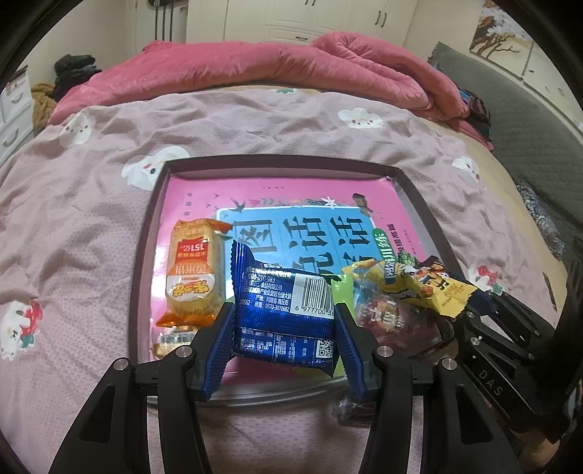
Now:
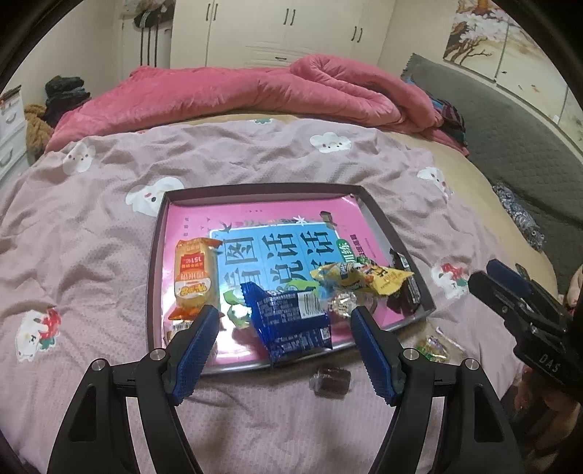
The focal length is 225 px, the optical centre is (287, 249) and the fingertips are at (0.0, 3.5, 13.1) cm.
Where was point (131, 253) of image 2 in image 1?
[119, 236]
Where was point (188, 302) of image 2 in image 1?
[183, 305]
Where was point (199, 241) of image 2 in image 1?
[203, 223]
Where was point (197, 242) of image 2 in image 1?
[200, 224]
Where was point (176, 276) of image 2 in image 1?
[169, 267]
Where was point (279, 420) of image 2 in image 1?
[293, 454]
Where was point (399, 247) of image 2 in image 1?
[442, 244]
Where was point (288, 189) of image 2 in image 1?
[316, 164]
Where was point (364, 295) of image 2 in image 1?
[409, 307]
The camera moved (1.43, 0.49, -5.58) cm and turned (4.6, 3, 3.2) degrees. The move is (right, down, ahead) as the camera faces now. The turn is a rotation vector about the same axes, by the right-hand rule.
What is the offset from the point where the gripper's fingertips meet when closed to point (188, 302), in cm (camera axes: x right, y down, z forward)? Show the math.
Match in image 1: (183, 305)
Lens distortion: large, but it has little effect on this depth
Without the rotation = (183, 305) rotated by (-4.6, -3, -3.2) degrees = (169, 333)
Shift in y = 333 − 302 = 31 px
Pixels from centre = 333 − 249 = 84 px
Depth = (focal length × move down − pixels from centre × move ahead) ÷ shift = (225 × 0.49 − 84 × (-5.58)) ÷ 31 = (110.25 − (-468.72)) ÷ 31 = 578.97 ÷ 31 = 18.7 cm
Right of the camera ≈ -8.9 cm
Down from the camera ≈ 4.8 cm
Offset = (right, down, depth) − fingertips = (-8.9, 4.8, 18.7) − (0.0, 3.5, 13.1) = (-8.9, 1.3, 5.6) cm
Between the fingers? no
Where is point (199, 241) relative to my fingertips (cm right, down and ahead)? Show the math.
Match in image 1: (203, 223)
Lens distortion: small
Without the rotation = (203, 223) rotated by (-4.6, -3, -3.2) degrees = (189, 246)
Shift in x = 189 − 199 = -10 px
Pixels from centre = 189 − 287 = -98 px
Depth = (focal length × move right − pixels from centre × move ahead) ÷ shift = (225 × 1.43 − (-98) × (-5.58)) ÷ (-10) = (321.75 − 546.84) ÷ (-10) = -225.09 ÷ (-10) = 22.5 cm
Right of the camera ≈ -9.2 cm
Down from the camera ≈ -0.9 cm
Offset = (right, down, depth) − fingertips = (-9.2, -0.9, 22.5) − (0.0, 3.5, 13.1) = (-9.2, -4.4, 9.4) cm
Between the fingers? no
